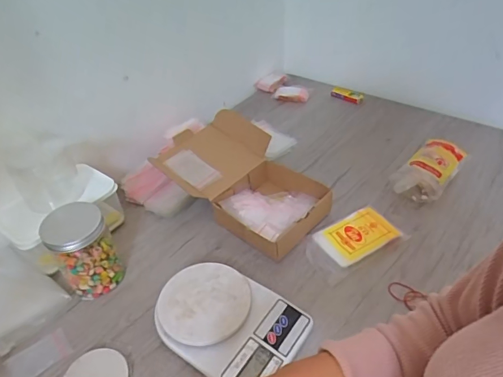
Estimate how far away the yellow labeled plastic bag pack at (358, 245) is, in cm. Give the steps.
Edge pixels: (313, 264), (385, 218)
True size ≈ 14.6 cm
Size in pixels = √((385 − 313)² + (264 − 218)²) = 85 px
Focal length ≈ 400 px
Distance from the camera = focal length × true size / size in pixels = 400 × 14.6 / 85 = 68.7 cm
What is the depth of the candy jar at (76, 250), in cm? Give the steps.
Edge pixels: (61, 206), (105, 294)
True size ≈ 15.5 cm
Size in pixels = √((105 − 61)² + (294 − 206)²) = 98 px
Distance from the camera = focal length × true size / size in pixels = 400 × 15.5 / 98 = 63.3 cm
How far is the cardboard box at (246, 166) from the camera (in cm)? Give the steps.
Edge pixels: (184, 130), (304, 237)
True size ≈ 30.9 cm
Size in pixels = √((304 − 184)² + (237 − 130)²) = 161 px
Distance from the camera = focal length × true size / size in pixels = 400 × 30.9 / 161 = 76.8 cm
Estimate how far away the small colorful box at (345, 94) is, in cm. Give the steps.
Edge pixels: (331, 90), (363, 99)
True size ≈ 8.9 cm
Size in pixels = √((363 − 331)² + (99 − 90)²) = 33 px
Distance from the camera = focal length × true size / size in pixels = 400 × 8.9 / 33 = 107.9 cm
